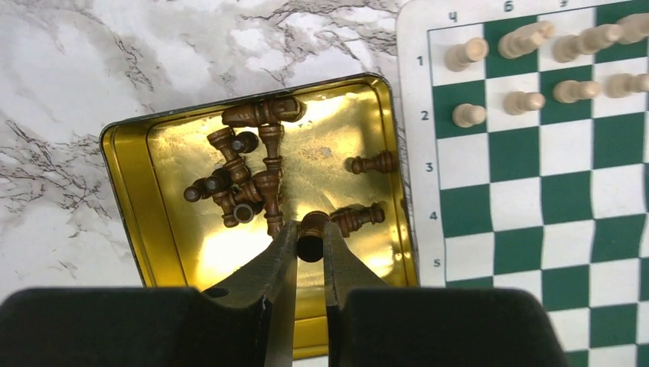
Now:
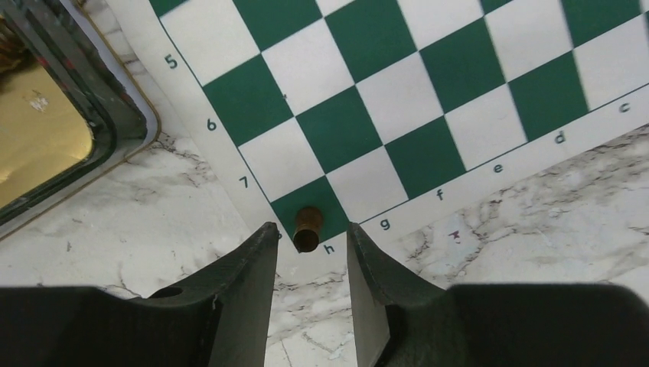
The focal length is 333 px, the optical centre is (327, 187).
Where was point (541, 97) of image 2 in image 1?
out of view
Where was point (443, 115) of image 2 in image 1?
[587, 349]
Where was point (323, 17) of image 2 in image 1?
[540, 270]
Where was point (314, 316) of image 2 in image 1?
out of view
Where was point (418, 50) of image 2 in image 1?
[588, 307]
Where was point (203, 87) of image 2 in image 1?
[446, 282]
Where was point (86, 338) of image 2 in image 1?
on the gripper
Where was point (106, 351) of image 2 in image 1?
on the gripper
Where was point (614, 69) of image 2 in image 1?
out of view
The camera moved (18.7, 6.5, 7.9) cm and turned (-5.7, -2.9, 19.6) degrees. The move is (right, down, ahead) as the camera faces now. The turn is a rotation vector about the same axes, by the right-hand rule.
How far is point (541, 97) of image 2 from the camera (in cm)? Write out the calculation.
Match in image 1: out of view, so can't triangulate
Estimated depth ≈ 18.1 cm
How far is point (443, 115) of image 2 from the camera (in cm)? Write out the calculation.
Match in image 1: (587, 349)
Lens distortion: small
Without the rotation = (587, 349) rotated by (5.7, 2.9, -19.6) degrees = (642, 218)
Disparity in x = 642 − 443 = 199 px
Pixels from centre = 642 − 327 = 315 px
Depth = (focal length × move right − pixels from centre × move ahead) ÷ disparity = (333 × 18.7 − 315 × 7.9) ÷ 199 = (6227.1 − 2488.5) ÷ 199 = 3738.6 ÷ 199 = 18.8 cm
